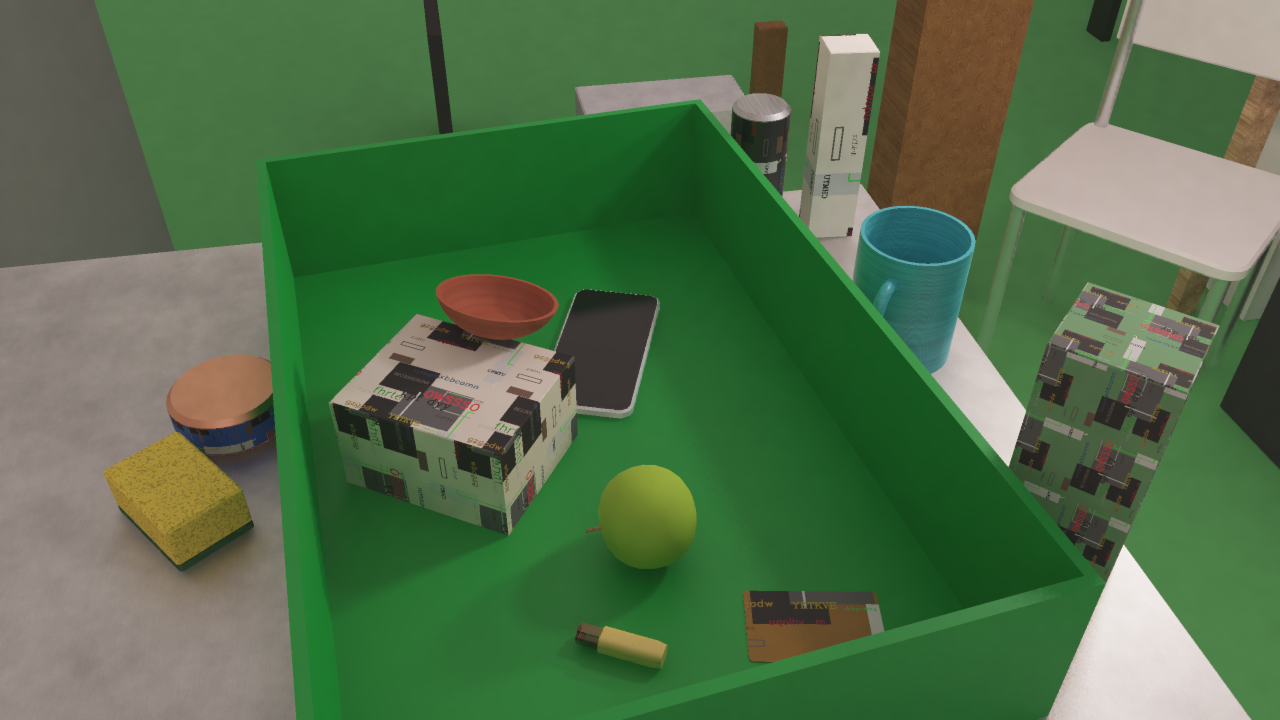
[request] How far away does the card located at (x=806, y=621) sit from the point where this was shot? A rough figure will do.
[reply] 0.66 m.
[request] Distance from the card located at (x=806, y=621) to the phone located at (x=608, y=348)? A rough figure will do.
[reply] 0.30 m.
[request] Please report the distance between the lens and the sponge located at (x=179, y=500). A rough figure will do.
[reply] 0.69 m.
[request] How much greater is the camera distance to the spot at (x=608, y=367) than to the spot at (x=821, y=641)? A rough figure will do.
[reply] 0.20 m.
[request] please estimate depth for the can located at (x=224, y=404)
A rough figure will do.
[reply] 0.77 m.
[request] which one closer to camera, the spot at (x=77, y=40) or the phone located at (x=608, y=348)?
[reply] The phone located at (x=608, y=348).
